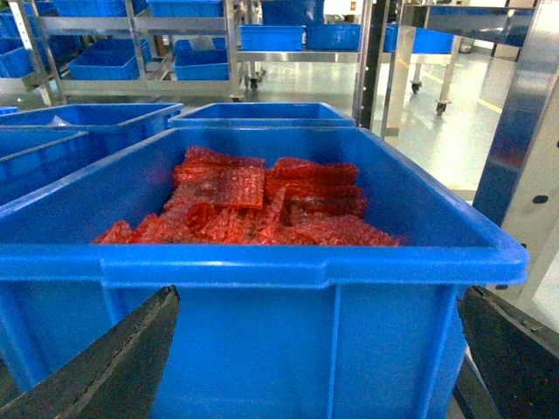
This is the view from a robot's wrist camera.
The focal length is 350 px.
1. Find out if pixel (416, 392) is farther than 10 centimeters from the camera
yep
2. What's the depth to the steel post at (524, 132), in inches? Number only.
10.8
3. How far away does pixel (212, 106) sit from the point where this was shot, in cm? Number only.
100.5
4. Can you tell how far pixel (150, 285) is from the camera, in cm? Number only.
19.4
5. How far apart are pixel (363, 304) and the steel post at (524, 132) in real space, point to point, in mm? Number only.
196
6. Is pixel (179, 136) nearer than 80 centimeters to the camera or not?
yep
